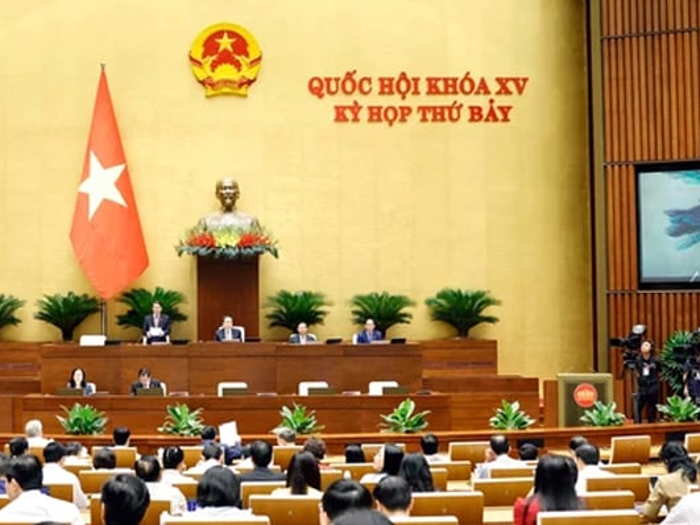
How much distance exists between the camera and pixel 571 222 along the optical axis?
1645 cm

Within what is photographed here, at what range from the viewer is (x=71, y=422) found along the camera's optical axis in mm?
10714

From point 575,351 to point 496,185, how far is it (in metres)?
2.57

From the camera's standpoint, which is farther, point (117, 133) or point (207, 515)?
point (117, 133)

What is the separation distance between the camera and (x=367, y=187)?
1620 centimetres

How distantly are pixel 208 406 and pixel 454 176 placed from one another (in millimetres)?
6043

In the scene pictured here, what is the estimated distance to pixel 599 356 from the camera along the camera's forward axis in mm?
16072

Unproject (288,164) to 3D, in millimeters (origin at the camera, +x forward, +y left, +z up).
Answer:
(16043, 878, 1387)

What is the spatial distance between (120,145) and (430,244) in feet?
14.9

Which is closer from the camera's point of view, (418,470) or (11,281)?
(418,470)

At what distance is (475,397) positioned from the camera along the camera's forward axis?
12827mm

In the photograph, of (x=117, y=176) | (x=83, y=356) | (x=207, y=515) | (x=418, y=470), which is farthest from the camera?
(x=117, y=176)

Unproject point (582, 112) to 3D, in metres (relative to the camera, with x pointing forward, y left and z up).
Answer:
(16.45, -3.24, 2.11)

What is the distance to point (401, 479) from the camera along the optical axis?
4563 millimetres

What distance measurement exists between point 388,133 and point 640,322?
4.24m

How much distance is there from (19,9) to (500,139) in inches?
277

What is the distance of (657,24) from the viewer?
1536 centimetres

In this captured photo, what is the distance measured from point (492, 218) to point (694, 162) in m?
2.75

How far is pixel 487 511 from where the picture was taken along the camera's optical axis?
6563 mm

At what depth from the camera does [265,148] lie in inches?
631

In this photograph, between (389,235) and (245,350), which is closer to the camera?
(245,350)

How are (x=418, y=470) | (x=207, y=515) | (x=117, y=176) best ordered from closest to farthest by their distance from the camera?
(x=207, y=515), (x=418, y=470), (x=117, y=176)

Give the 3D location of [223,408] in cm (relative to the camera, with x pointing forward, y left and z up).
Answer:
(1179, 132, -152)
